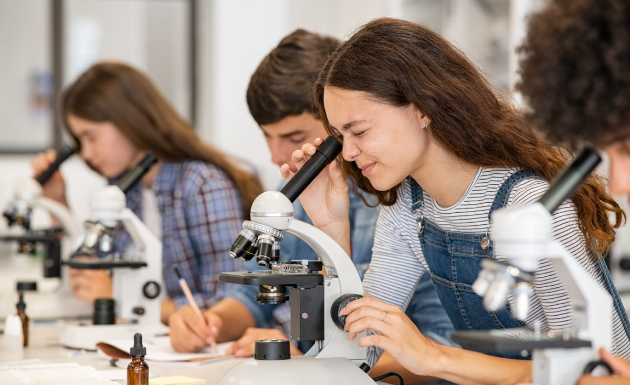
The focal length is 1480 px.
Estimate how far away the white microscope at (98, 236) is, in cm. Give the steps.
Opposite edges: (147, 154), (145, 330)
True size: about 30.5 cm
Size in pixels = sqrt((147 - 145)^2 + (330 - 154)^2) = 176 px
Depth = focal length * true size / size in pixels = 1480 * 30.5 / 176 = 256.5 cm
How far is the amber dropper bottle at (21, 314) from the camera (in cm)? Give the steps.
Opposite edges: (18, 290), (28, 344)
True size: about 9.4 cm
Size in pixels = sqrt((28 - 18)^2 + (344 - 290)^2) = 55 px
Depth = focal length * true size / size in pixels = 1480 * 9.4 / 55 = 252.9 cm
